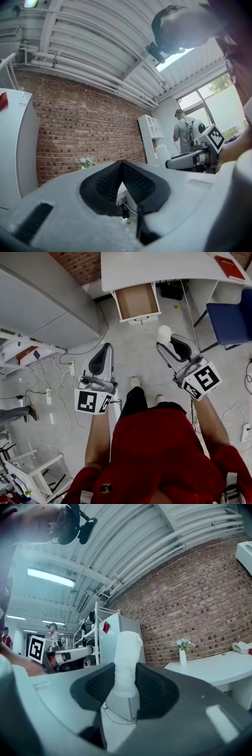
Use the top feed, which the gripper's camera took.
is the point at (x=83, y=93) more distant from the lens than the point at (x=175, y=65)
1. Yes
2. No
2. No
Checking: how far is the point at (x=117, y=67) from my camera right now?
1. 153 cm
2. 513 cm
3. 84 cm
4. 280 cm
1. 153 cm
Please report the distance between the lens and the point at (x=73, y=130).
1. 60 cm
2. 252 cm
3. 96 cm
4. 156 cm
3. 96 cm
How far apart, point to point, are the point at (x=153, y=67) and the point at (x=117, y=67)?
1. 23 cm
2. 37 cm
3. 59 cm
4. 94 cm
4. 94 cm
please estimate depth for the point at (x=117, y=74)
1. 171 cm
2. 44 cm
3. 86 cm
1. 171 cm
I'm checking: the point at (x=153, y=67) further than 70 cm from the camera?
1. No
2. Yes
2. Yes
